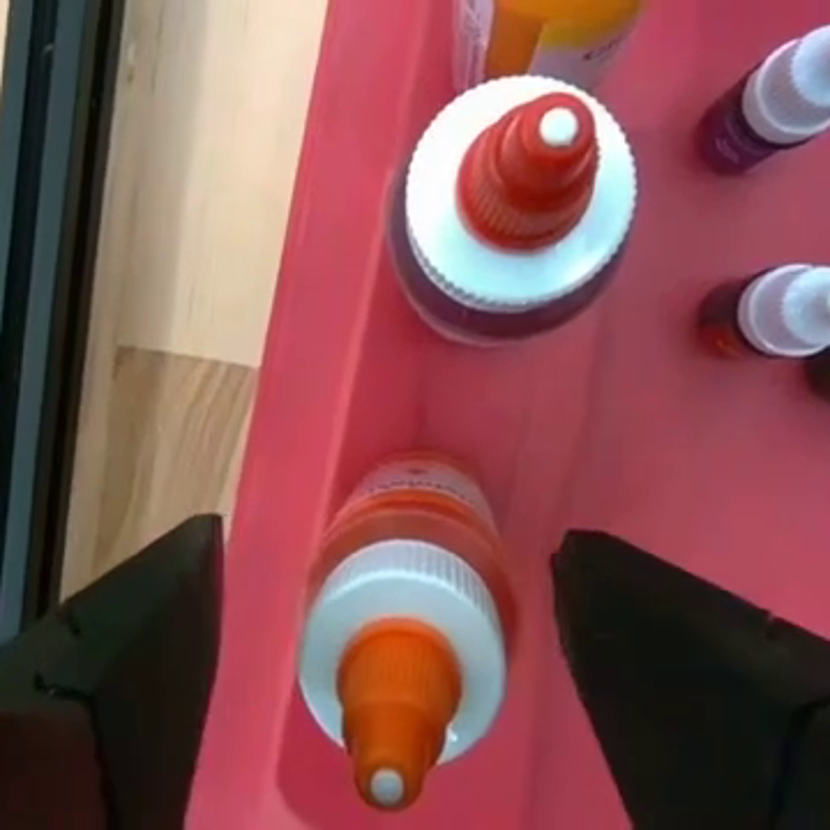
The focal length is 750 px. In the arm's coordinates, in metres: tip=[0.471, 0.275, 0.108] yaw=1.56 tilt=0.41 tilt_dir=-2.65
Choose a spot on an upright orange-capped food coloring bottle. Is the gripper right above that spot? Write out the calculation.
Upright orange-capped food coloring bottle: at (397, 635)
Where the gripper would land: (398, 552)
Gap right in the picture ≈ 0.002 m
Gap up in the picture ≈ -0.006 m
Picture right, in the arm's axes = (cos(yaw), sin(yaw)) = (cos(1.56), sin(1.56)) = (0.011, 1.000)
Picture up, in the arm's axes = (-sin(yaw), cos(yaw)) = (-1.000, 0.011)
Move = gap right × picture right + gap up × picture up = 0.002 × (0.011, 1.000) + (-0.006) × (-1.000, 0.011) = (0.006, 0.002) m
Goal = tip + move = (0.471, 0.275) + (0.006, 0.002) = (0.477, 0.277) m
Length of the move = √(0.006² + 0.002²) = 0.006 m
Lined up (within 0.02 m)? 0.006 < 0.02, so yes
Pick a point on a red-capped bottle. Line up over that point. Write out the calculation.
Red-capped bottle: at (522, 197)
Where the gripper would land: (398, 552)
Gap right in the picture ≈ 0.017 m
Gap up in the picture ≈ 0.042 m
Picture right, in the arm's axes = (cos(yaw), sin(yaw)) = (cos(1.56), sin(1.56)) = (0.011, 1.000)
Picture up, in the arm's axes = (-sin(yaw), cos(yaw)) = (-1.000, 0.011)
Move = gap right × picture right + gap up × picture up = 0.017 × (0.011, 1.000) + 0.042 × (-1.000, 0.011) = (-0.042, 0.017) m
Goal = tip + move = (0.471, 0.275) + (-0.042, 0.017) = (0.429, 0.292) m
Length of the move = √((-0.042)² + 0.017²) = 0.045 m
Lined up before moving (within 0.02 m)? 0.045 ≥ 0.02, so no
